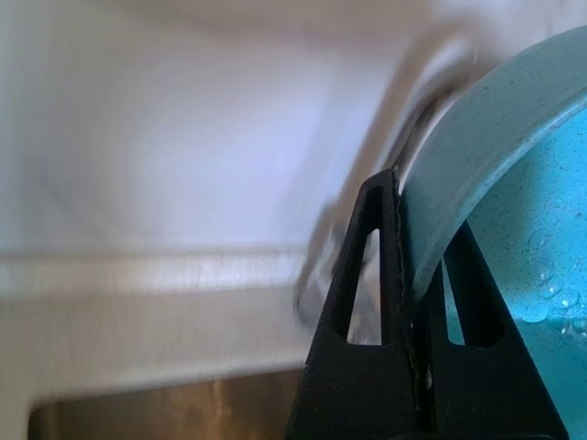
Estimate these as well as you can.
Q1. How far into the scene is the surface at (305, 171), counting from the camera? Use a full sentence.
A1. Seen from the camera, the surface at (305, 171) lies at a depth of 51.3 centimeters.

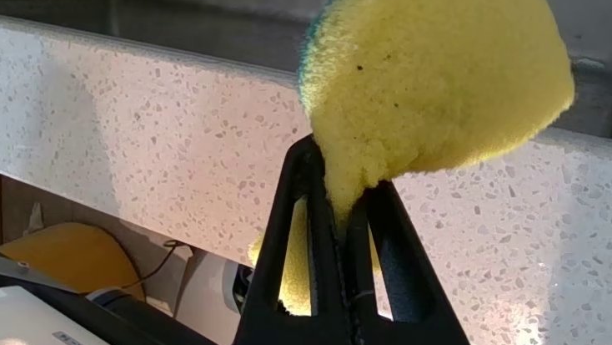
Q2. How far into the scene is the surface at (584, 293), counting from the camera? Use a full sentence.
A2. Seen from the camera, the surface at (584, 293) lies at a depth of 21.6 centimeters.

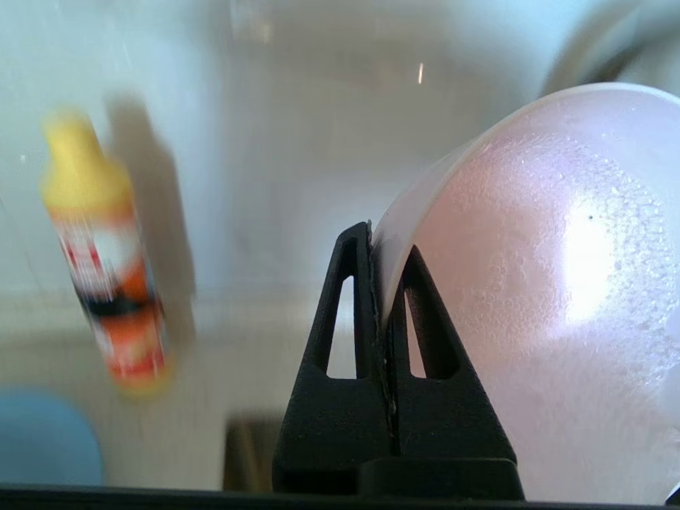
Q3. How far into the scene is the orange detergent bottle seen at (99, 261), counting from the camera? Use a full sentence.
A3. Seen from the camera, the orange detergent bottle seen at (99, 261) lies at a depth of 32.4 centimeters.

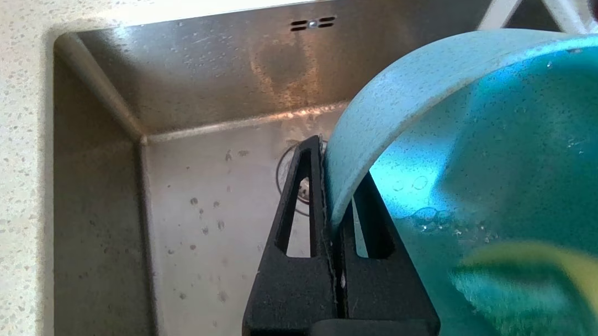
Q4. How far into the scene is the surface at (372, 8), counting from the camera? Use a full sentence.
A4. Seen from the camera, the surface at (372, 8) lies at a depth of 38.7 centimeters.

